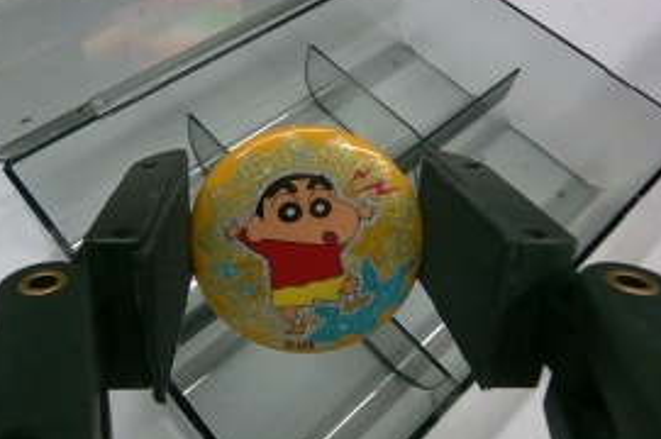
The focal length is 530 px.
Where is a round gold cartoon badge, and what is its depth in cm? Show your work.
Pixel: (306, 235)
Opposite edges: (193, 239), (420, 239)
Size in pixels = 420 - 193 = 227 px
True size ~ 3.9 cm
Depth = focal length * true size / size in pixels = 530 * 3.9 / 227 = 9.1 cm
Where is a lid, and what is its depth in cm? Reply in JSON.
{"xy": [59, 45], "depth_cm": 23.1}
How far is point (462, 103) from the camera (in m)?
0.231
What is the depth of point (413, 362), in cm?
16.9
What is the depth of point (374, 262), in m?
0.091
